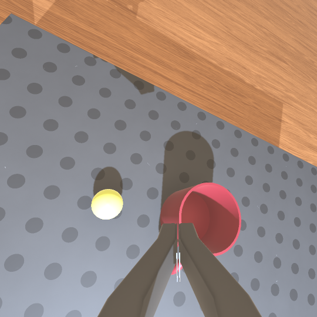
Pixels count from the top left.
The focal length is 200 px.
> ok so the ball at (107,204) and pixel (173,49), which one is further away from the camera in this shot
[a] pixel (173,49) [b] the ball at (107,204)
[a]
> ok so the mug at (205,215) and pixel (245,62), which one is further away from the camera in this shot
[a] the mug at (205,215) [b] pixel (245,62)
[b]
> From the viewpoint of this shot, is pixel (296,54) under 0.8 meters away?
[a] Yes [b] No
[b]
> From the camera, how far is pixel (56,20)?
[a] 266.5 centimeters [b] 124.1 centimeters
[b]
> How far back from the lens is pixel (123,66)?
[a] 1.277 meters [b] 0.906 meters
[a]
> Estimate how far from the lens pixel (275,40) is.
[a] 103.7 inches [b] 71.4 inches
[b]
